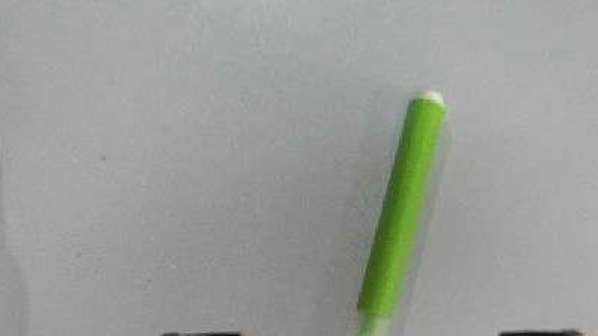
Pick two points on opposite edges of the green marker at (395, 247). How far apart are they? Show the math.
Real size: about 1.6 cm
Endpoints: (374, 242), (412, 252)
Apparent size = sqrt((412 - 374)^2 + (252 - 242)^2) = 39 px
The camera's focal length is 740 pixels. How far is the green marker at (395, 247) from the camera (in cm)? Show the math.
Distance from the camera = focal length * real size / apparent size = 740 * 1.6 / 39 = 30.4 cm
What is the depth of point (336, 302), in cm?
30.9
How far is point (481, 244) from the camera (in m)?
0.311
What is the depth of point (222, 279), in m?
0.314
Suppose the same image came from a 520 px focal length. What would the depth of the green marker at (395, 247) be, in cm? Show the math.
Distance from the camera = focal length * real size / apparent size = 520 * 1.6 / 39 = 21.3 cm
